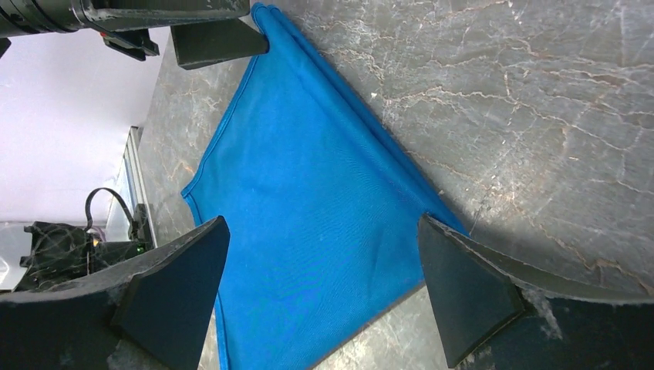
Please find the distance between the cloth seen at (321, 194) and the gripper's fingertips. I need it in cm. around 7.0 cm
